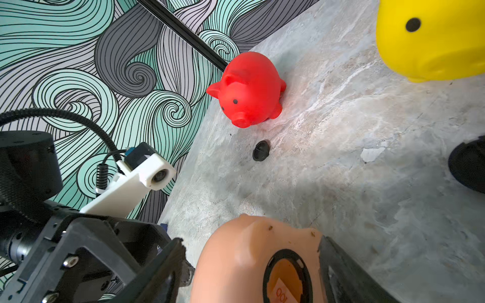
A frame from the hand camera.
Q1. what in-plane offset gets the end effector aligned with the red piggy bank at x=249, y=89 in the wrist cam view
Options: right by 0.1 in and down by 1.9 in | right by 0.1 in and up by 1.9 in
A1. right by 0.1 in and up by 1.9 in

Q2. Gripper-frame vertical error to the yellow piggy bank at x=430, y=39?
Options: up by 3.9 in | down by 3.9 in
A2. up by 3.9 in

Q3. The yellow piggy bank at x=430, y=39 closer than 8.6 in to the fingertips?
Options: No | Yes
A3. Yes

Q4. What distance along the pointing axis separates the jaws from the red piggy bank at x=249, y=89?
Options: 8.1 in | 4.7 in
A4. 8.1 in

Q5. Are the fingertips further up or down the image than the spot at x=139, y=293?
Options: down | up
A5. up

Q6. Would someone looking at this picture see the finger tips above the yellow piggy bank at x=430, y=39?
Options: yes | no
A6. no

